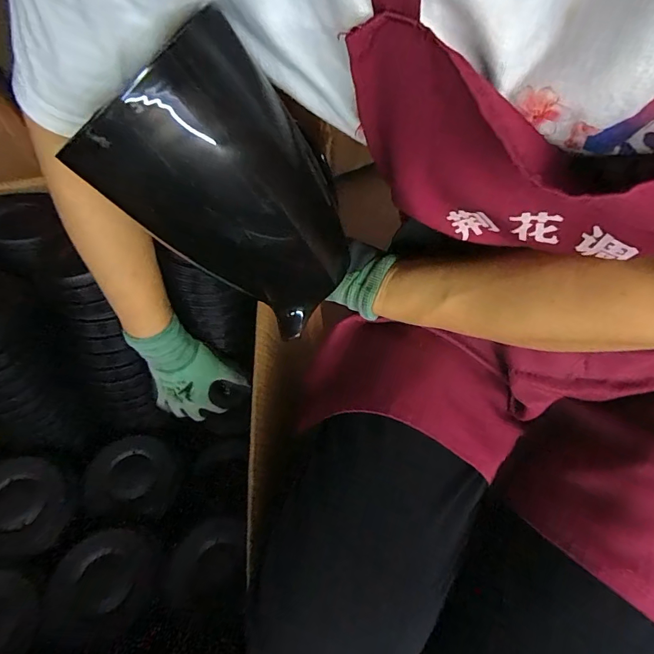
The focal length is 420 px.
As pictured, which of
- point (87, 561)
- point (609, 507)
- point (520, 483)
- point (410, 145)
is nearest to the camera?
point (410, 145)

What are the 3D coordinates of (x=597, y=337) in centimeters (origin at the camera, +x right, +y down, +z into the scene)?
(15.9, 0.6, 24.0)

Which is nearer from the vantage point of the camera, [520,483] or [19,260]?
[520,483]

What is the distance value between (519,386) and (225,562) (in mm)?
374

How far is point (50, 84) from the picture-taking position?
28.5 centimetres

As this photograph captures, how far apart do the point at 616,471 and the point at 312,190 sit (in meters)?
0.28

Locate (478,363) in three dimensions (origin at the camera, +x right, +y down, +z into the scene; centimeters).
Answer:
(12.6, 3.0, 34.3)

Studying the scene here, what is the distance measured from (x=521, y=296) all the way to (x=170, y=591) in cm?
46.1

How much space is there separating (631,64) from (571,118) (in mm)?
29

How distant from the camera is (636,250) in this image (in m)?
0.21

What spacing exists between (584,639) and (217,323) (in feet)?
1.44

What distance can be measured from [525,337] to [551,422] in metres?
0.10

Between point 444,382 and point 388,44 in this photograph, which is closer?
point 388,44

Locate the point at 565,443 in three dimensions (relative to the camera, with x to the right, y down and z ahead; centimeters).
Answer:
(17.8, 8.7, 30.5)

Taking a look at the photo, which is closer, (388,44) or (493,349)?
(388,44)

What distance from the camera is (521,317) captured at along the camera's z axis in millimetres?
269

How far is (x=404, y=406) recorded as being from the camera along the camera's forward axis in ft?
1.01

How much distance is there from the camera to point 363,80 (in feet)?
0.70

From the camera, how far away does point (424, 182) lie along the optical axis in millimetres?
247

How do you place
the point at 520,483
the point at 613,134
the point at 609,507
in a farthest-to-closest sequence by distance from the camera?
the point at 520,483
the point at 609,507
the point at 613,134

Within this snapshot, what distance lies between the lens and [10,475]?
0.53m

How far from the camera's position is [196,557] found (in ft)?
1.55

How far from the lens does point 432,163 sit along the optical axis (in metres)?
0.23
